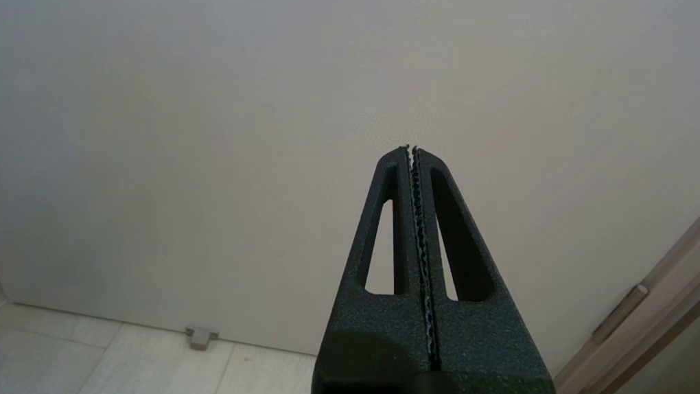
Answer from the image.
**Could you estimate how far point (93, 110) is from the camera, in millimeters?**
~509 millimeters

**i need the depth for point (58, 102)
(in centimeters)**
~50.7 centimeters

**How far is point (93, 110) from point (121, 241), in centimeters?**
~21.0 centimeters

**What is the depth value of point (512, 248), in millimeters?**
~555 millimeters

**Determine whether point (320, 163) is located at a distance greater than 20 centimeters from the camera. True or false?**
true

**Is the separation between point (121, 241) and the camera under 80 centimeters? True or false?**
true

